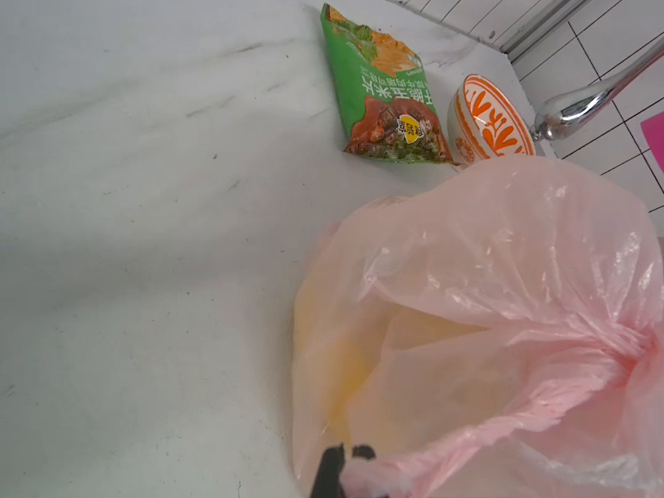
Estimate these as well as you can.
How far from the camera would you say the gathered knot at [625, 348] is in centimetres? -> Roughly 13.6 cm.
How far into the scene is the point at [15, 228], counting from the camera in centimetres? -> Roughly 18.9 cm.
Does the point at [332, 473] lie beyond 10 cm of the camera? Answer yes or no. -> No.
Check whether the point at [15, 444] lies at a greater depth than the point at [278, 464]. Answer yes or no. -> No.
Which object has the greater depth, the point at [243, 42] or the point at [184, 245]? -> The point at [243, 42].
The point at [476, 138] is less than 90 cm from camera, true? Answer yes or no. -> Yes.
